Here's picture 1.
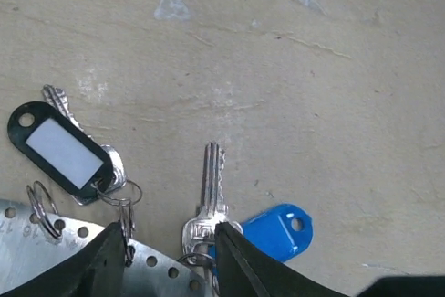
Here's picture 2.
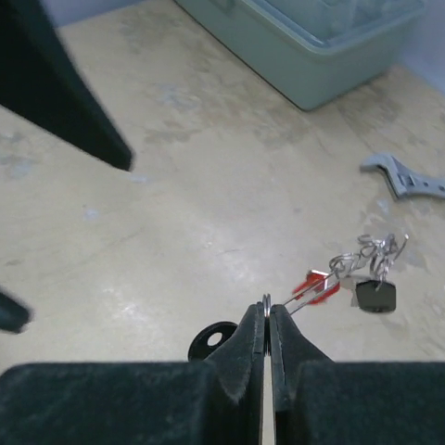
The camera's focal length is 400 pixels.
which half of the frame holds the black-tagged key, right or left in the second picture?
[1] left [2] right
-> [2] right
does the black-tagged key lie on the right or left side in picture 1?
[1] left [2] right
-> [1] left
